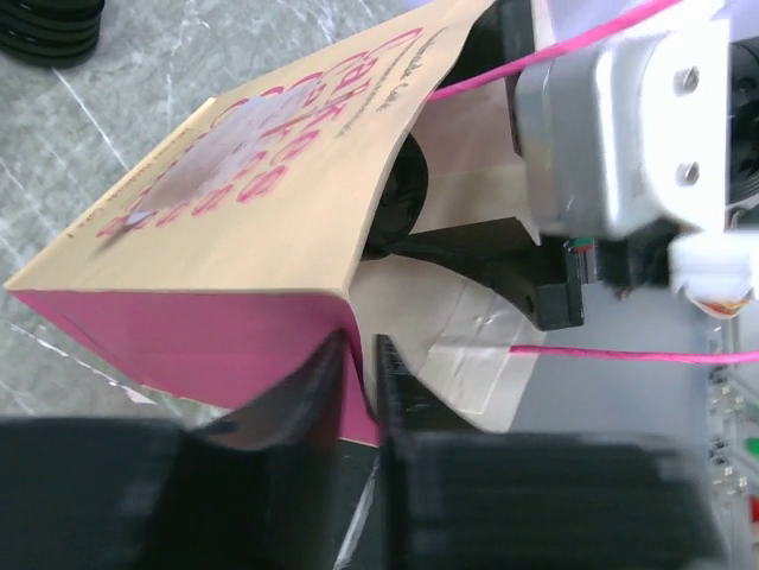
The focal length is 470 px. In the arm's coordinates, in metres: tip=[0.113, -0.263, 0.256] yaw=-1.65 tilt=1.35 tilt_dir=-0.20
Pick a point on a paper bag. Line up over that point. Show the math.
Paper bag: at (204, 276)
Going straight down, the gripper lands at: (222, 433)
Offset right in the image ≈ -0.049 m
Offset up in the image ≈ 0.021 m
Image right, in the arm's axes = (cos(yaw), sin(yaw)) = (cos(-1.65), sin(-1.65)) = (-0.079, -0.997)
Image up, in the arm's axes = (-sin(yaw), cos(yaw)) = (0.997, -0.079)
Move = offset right * image right + offset up * image up = -0.049 * (-0.079, -0.997) + 0.021 * (0.997, -0.079) = (0.025, 0.047) m
New position = tip + move = (0.113, -0.263) + (0.025, 0.047) = (0.138, -0.216) m
Length of the move = sqrt(0.025^2 + 0.047^2) = 0.053 m
Lined up before moving (within 0.02 m)? 0.053 >= 0.02, so no
